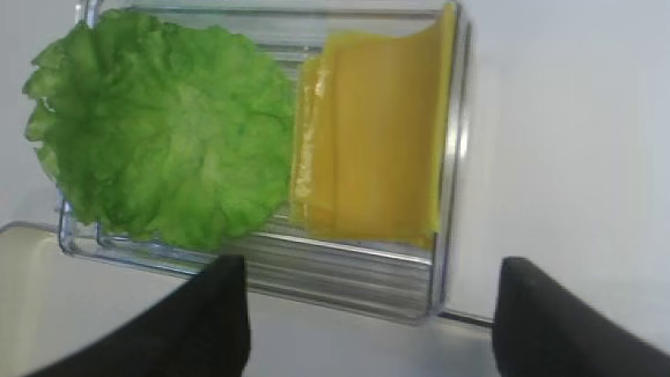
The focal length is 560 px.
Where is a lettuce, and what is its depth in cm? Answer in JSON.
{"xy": [160, 122], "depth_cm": 30.6}
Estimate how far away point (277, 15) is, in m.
0.313
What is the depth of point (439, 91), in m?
0.228
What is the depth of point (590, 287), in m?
0.267
